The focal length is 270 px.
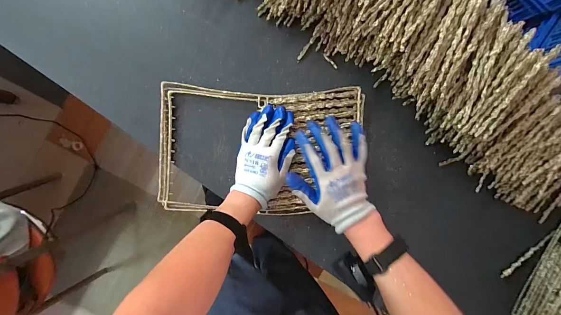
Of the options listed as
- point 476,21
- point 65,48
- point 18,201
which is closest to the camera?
point 476,21

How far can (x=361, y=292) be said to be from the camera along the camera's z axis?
1.348 ft

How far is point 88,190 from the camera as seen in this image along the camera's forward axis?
1164 mm

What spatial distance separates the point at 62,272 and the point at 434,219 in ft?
4.55

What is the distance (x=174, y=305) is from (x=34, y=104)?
4.494 feet

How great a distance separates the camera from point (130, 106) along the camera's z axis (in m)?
0.48

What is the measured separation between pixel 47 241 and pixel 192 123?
65.3 cm

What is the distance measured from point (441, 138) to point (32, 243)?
1.07 meters

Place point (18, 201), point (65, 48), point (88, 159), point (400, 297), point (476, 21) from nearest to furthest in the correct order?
point (400, 297)
point (476, 21)
point (65, 48)
point (18, 201)
point (88, 159)

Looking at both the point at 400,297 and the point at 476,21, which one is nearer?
the point at 400,297

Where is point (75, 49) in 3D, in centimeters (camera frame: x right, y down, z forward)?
(-35.1, -18.5, 46.8)

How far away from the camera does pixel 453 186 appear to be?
1.819 feet

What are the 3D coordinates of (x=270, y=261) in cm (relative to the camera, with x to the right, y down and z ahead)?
(-3.8, 40.7, 107.1)

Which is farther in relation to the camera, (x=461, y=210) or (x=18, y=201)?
(x=18, y=201)

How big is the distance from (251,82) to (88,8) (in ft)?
0.99

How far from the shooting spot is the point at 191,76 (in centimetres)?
50.0

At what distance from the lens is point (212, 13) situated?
49.1 centimetres

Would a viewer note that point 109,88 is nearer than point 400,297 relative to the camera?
No

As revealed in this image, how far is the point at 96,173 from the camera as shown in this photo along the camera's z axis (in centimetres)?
118.3

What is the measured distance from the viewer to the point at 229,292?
601 millimetres

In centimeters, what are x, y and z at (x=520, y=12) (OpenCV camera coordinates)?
(81.6, -49.2, 92.6)

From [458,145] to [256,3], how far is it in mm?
457

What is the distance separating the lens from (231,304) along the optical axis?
22.34 inches
